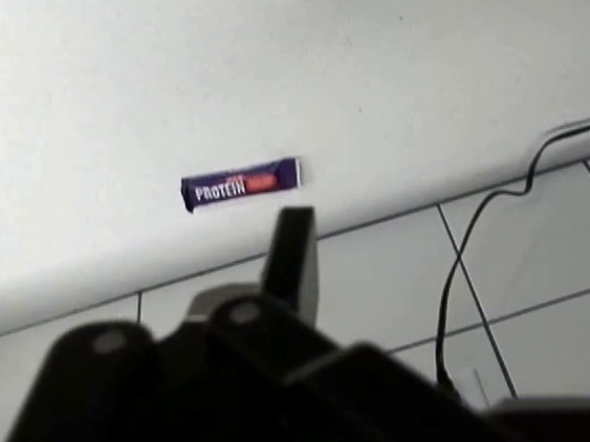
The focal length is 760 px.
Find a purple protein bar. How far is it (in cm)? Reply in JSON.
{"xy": [240, 182], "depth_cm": 92.9}
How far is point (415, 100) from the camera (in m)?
0.906
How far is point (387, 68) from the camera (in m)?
0.872
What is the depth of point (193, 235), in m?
0.964
